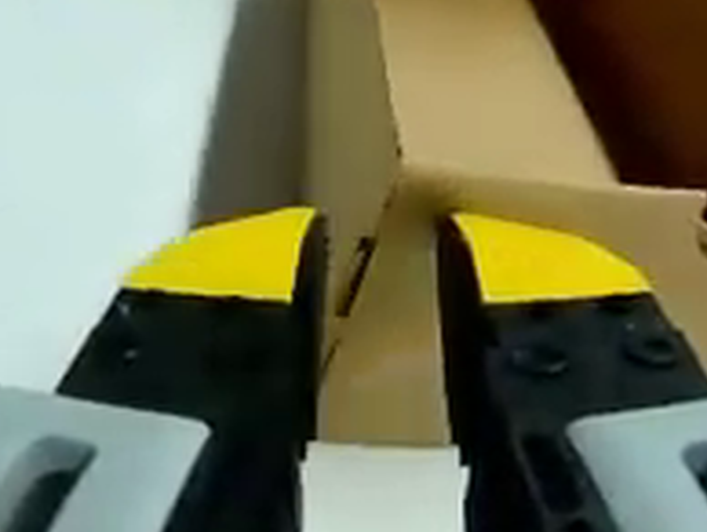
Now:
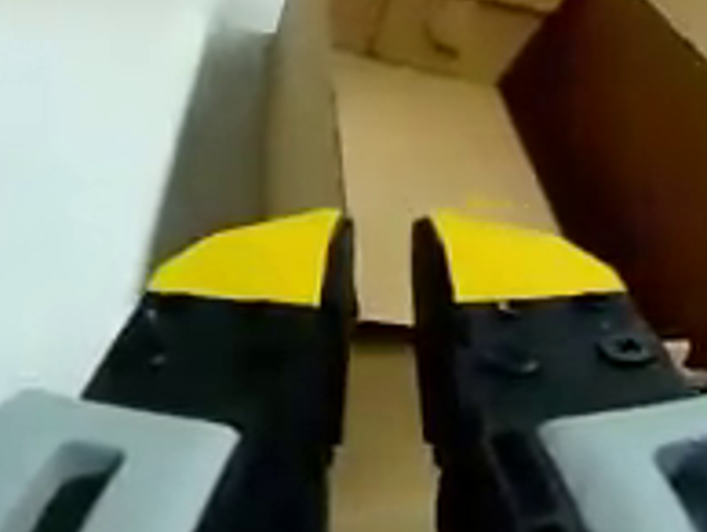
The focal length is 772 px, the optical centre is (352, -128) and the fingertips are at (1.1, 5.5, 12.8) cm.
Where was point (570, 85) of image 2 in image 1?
out of view
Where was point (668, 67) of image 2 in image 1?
out of view
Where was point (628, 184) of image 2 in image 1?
[654, 77]
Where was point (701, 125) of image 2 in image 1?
out of view
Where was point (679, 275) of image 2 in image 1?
[701, 153]
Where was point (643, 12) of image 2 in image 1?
out of view
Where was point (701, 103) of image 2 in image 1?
out of view
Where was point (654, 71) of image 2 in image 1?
out of view
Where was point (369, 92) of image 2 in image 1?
[407, 7]
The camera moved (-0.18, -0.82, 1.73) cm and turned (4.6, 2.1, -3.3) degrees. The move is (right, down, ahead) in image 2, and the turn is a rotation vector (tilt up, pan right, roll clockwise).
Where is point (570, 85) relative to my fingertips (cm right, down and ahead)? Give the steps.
Same point in image 1: out of view, so can't triangulate
Depth by eye: about 36.0 cm
Right of the camera: about 10.8 cm
Down from the camera: about 10.5 cm
From the fingertips = (right, down, depth) - fingertips = (10.8, 10.5, 36.0) - (1.1, 5.5, 12.8) = (9.7, 5.0, 23.2) cm
Is that point where the fingertips would close? no
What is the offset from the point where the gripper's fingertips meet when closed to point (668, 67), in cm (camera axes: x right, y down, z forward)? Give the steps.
Same point in image 1: out of view, so can't triangulate
Depth by eye: about 28.6 cm
Right of the camera: about 12.8 cm
Down from the camera: about 7.9 cm
From the fingertips = (right, down, depth) - fingertips = (12.8, 7.9, 28.6) - (1.1, 5.5, 12.8) = (11.7, 2.4, 15.8) cm
Is that point where the fingertips would close? no
